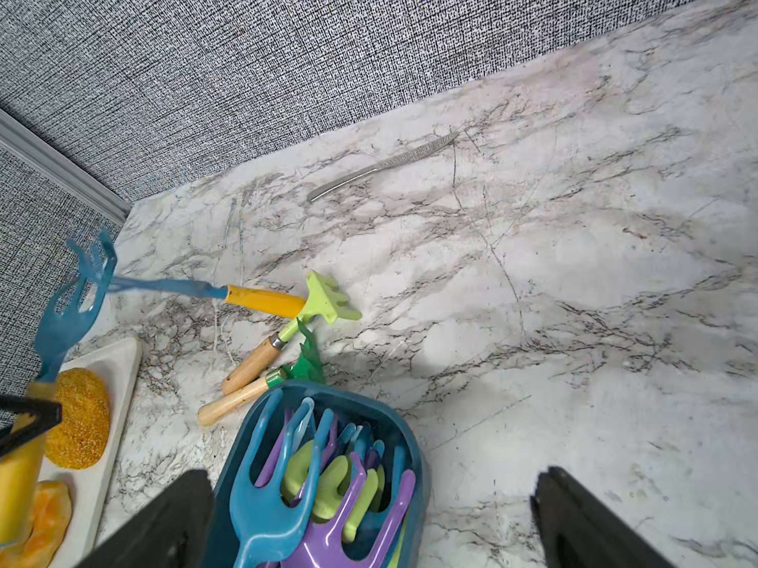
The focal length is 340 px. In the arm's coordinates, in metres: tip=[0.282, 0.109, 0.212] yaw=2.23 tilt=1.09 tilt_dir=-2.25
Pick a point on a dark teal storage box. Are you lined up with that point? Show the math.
Dark teal storage box: at (356, 409)
Spot straight below the gripper: (485, 522)
Offset right in the image ~ -0.080 m
Offset up in the image ~ 0.070 m
Image right, in the arm's axes = (cos(yaw), sin(yaw)) = (cos(2.23), sin(2.23)) = (-0.612, 0.790)
Image up, in the arm's axes = (-sin(yaw), cos(yaw)) = (-0.790, -0.612)
Move = offset right * image right + offset up * image up = -0.080 * (-0.612, 0.790) + 0.070 * (-0.790, -0.612) = (-0.006, -0.106) m
Goal = tip + move = (0.282, 0.109) + (-0.006, -0.106) = (0.276, 0.003) m
Length of the move = sqrt((-0.006)**2 + (-0.106)**2) = 0.106 m
Lined up (within 0.02 m)? 0.106 >= 0.02, so no
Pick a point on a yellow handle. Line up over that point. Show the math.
Yellow handle: at (280, 304)
Spot straight below the gripper: (485, 522)
Offset right in the image ~ -0.189 m
Offset up in the image ~ 0.198 m
Image right, in the arm's axes = (cos(yaw), sin(yaw)) = (cos(2.23), sin(2.23)) = (-0.612, 0.790)
Image up, in the arm's axes = (-sin(yaw), cos(yaw)) = (-0.790, -0.612)
Move = offset right * image right + offset up * image up = -0.189 * (-0.612, 0.790) + 0.198 * (-0.790, -0.612) = (-0.041, -0.270) m
Goal = tip + move = (0.282, 0.109) + (-0.041, -0.270) = (0.241, -0.161) m
Length of the move = sqrt((-0.041)**2 + (-0.270)**2) = 0.273 m
Lined up to begin with (within 0.02 m)? 0.273 >= 0.02, so no
